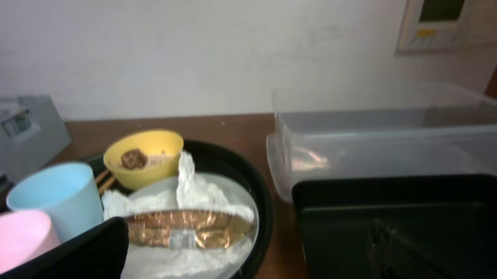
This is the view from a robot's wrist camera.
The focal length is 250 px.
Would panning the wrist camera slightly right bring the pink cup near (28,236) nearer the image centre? no
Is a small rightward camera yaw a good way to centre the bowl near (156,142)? no
